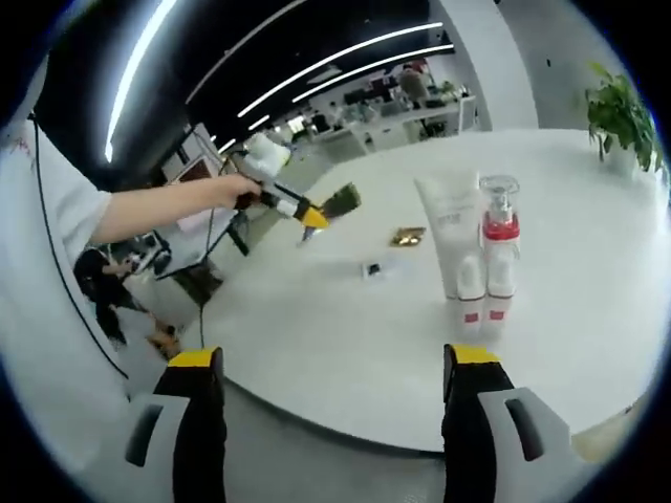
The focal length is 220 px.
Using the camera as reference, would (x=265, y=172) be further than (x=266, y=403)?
Yes

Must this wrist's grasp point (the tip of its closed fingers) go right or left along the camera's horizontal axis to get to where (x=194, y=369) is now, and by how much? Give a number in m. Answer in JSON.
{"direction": "left", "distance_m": 0.074}

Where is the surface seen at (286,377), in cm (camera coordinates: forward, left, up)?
(28.4, 6.7, -18.5)

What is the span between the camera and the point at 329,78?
4188mm

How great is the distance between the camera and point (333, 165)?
7.274ft

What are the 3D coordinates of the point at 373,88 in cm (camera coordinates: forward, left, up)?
(403.8, -96.0, 376.6)

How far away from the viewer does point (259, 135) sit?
12.35 inches

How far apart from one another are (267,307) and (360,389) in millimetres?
275

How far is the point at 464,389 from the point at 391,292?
277 mm

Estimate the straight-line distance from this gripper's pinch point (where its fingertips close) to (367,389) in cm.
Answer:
15.1

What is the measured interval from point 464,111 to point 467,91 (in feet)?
7.54

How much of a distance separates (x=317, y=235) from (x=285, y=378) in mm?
399

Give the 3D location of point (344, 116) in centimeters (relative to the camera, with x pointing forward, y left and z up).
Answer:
(479.2, -30.7, 336.3)

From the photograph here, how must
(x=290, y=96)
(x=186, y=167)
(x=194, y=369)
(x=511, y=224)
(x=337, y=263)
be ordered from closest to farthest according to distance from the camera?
(x=194, y=369)
(x=511, y=224)
(x=337, y=263)
(x=186, y=167)
(x=290, y=96)

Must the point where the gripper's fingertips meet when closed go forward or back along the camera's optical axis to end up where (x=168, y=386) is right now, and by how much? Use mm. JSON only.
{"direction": "back", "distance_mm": 68}

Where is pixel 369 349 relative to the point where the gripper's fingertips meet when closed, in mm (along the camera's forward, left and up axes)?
(146, -39, -75)

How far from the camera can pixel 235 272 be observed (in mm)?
658

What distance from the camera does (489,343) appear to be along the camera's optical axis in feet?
0.65

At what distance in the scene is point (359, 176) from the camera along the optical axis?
2.923 ft

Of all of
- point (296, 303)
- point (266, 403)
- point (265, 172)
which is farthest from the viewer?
point (296, 303)

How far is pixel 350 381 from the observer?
24.4 centimetres

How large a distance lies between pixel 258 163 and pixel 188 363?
324mm

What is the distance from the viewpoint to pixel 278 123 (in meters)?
4.91

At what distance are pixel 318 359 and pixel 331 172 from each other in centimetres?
105.4

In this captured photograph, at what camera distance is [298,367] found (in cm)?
29.3

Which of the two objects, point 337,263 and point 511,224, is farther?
point 337,263

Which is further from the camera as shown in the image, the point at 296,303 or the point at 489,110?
the point at 489,110
